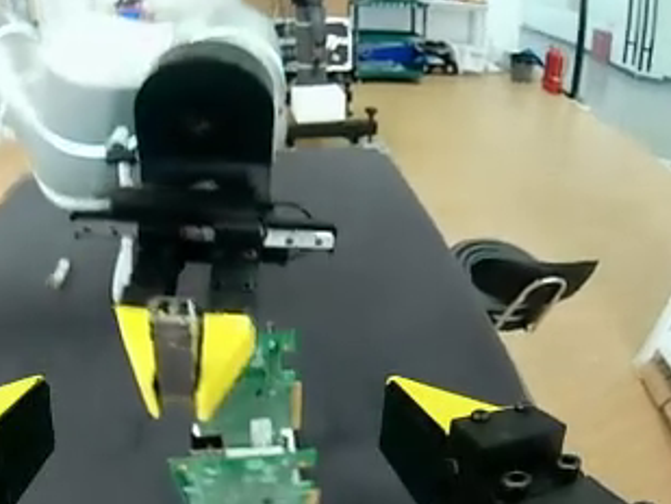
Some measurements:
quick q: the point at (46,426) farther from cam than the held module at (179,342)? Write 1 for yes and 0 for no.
0
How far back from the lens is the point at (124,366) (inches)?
15.5 inches
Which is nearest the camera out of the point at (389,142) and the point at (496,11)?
the point at (389,142)
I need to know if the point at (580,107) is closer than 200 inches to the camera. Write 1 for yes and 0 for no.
1
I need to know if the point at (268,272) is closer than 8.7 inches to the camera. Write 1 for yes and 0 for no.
0
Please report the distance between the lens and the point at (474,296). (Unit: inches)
19.6 inches
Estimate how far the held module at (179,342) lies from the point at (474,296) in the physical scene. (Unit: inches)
16.3 inches
